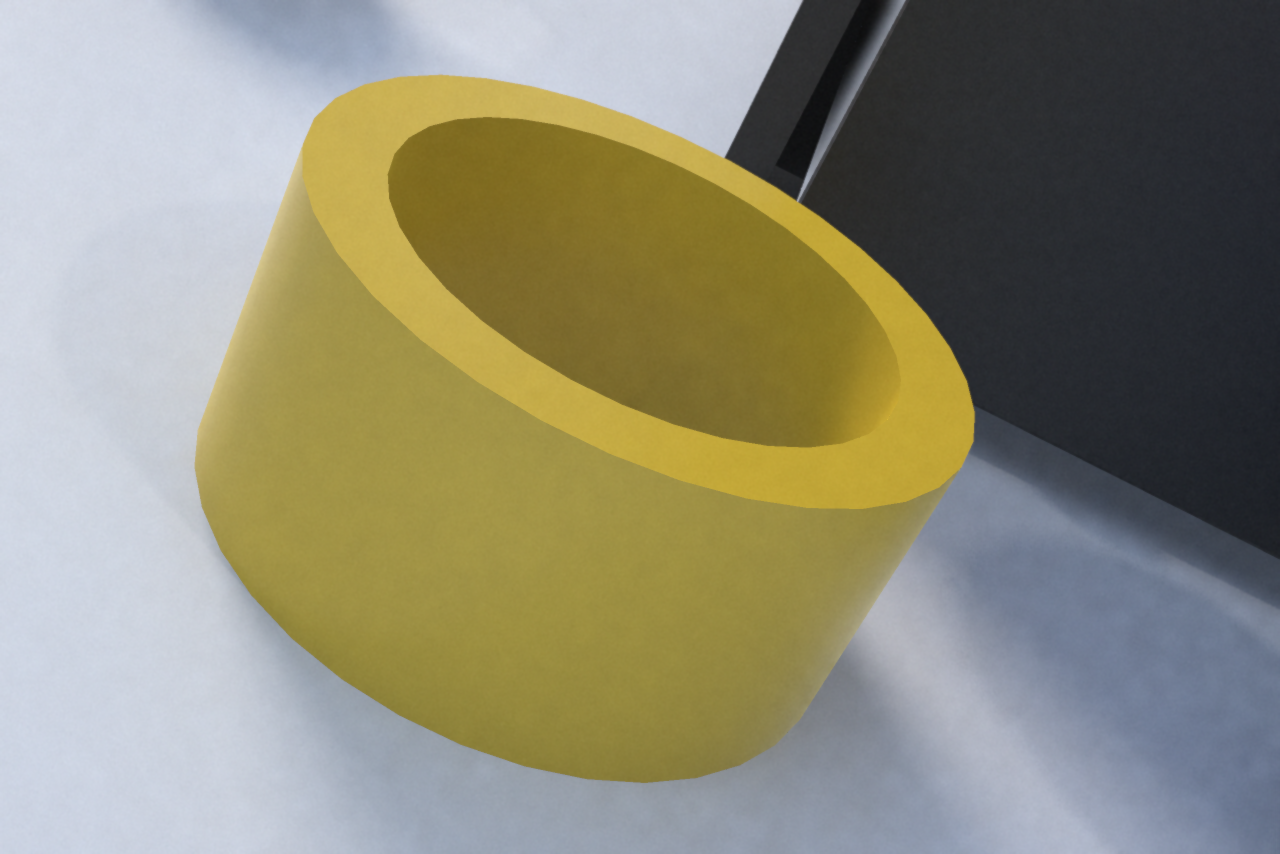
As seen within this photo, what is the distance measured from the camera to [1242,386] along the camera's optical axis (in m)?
0.335

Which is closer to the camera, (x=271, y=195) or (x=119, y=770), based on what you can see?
(x=119, y=770)

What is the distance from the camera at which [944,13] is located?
315 mm

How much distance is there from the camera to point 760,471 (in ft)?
0.723

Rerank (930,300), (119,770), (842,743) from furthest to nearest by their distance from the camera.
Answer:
(930,300), (842,743), (119,770)

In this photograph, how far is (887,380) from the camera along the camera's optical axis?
0.262 metres

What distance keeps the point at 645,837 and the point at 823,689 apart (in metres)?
0.051

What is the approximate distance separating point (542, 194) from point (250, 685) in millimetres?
95

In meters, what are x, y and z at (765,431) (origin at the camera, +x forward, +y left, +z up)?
(0.290, -0.020, -0.001)

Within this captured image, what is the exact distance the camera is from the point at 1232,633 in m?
0.344

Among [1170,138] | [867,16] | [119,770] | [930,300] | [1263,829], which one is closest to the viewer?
[119,770]

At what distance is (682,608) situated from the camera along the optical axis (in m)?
0.223

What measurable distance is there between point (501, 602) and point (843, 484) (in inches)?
1.74

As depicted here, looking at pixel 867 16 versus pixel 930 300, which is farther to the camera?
pixel 867 16

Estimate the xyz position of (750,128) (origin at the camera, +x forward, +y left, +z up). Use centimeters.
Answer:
(40.4, -2.4, 6.5)

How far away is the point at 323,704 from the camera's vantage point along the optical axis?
22.9cm

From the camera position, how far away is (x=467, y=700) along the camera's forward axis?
23.0 centimetres

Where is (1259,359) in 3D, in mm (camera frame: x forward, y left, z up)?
(332, -111, 12)

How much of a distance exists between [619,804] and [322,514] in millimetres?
53

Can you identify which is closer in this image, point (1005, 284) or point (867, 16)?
point (1005, 284)

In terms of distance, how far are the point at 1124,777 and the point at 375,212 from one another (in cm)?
14.9

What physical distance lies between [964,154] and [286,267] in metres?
0.141

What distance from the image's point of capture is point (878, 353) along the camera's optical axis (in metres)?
0.268
